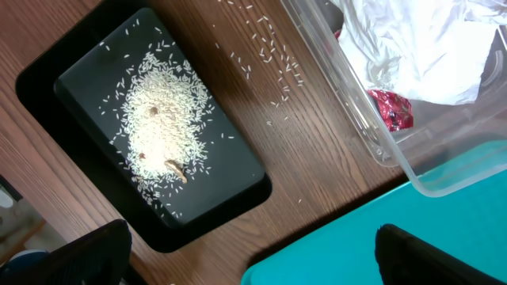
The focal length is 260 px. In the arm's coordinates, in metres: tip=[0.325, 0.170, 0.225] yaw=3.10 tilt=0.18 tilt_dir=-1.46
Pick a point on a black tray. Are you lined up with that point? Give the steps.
Black tray: at (60, 91)
Where the gripper would land: (259, 118)
Error right in the image ≈ -0.249 m
Error up in the image ≈ 0.031 m
Image right, in the arm's axes = (cos(yaw), sin(yaw)) = (cos(3.10), sin(3.10)) = (-0.999, 0.042)
Image up, in the arm's axes = (-sin(yaw), cos(yaw)) = (-0.042, -0.999)
Move = error right × image right + error up × image up = -0.249 × (-0.999, 0.042) + 0.031 × (-0.042, -0.999) = (0.247, -0.041) m
New position = tip + move = (0.325, 0.170) + (0.247, -0.041) = (0.572, 0.129) m
Length of the move = √(0.247² + (-0.041)²) = 0.250 m
Lined up (within 0.02 m)? 0.250 ≥ 0.02, so no
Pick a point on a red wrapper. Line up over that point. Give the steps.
Red wrapper: at (394, 106)
Where the gripper would land: (259, 118)
Error right in the image ≈ 0.149 m
Error up in the image ≈ 0.020 m
Image right, in the arm's axes = (cos(yaw), sin(yaw)) = (cos(3.10), sin(3.10)) = (-0.999, 0.042)
Image up, in the arm's axes = (-sin(yaw), cos(yaw)) = (-0.042, -0.999)
Move = error right × image right + error up × image up = 0.149 × (-0.999, 0.042) + 0.020 × (-0.042, -0.999) = (-0.150, -0.014) m
New position = tip + move = (0.325, 0.170) + (-0.150, -0.014) = (0.175, 0.156) m
Length of the move = √((-0.150)² + (-0.014)²) = 0.151 m
Lined up before the move (within 0.02 m)? 0.151 ≥ 0.02, so no
